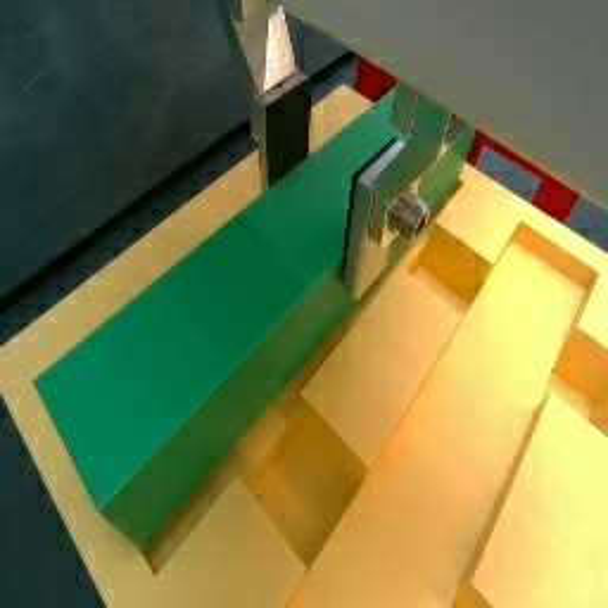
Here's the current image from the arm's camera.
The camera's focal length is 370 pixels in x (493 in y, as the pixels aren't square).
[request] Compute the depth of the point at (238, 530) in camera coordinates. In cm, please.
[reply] 12.0 cm.
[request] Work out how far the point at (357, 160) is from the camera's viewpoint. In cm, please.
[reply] 15.3 cm.
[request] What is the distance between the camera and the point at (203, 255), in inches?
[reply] 4.9 in.
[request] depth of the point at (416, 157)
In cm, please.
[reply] 10.9 cm.
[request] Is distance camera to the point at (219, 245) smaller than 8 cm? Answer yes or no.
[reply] No.
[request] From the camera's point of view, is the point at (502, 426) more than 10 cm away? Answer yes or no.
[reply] Yes.
